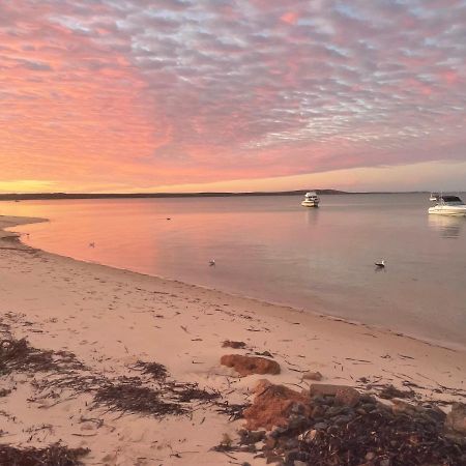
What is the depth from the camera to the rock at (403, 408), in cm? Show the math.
Edge pixels: (392, 404), (415, 410)
Physical size parallel to the image plane ≈ 23.8 cm
Size in pixels = √((415 − 392)² + (410 − 404)²) = 24 px
Focal length ≈ 460 px
Depth = focal length × physical size / size in pixels = 460 × 23.8 / 24 = 456.2 cm
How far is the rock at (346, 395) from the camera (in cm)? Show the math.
Edge pixels: (335, 395), (360, 395)
Physical size parallel to the image plane ≈ 26.3 cm
Size in pixels = 360 − 335 = 25 px
Depth = focal length × physical size / size in pixels = 460 × 26.3 / 25 = 483.9 cm
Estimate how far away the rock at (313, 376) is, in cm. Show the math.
Edge pixels: (302, 375), (322, 376)
Physical size parallel to the image plane ≈ 28.2 cm
Size in pixels = √((322 − 302)² + (376 − 375)²) = 20 px
Depth = focal length × physical size / size in pixels = 460 × 28.2 / 20 = 648.6 cm
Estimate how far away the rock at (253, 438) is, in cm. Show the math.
Edge pixels: (238, 434), (265, 435)
Physical size parallel to the image plane ≈ 26.3 cm
Size in pixels = √((265 − 238)² + (435 − 434)²) = 27 px
Depth = focal length × physical size / size in pixels = 460 × 26.3 / 27 = 448.1 cm
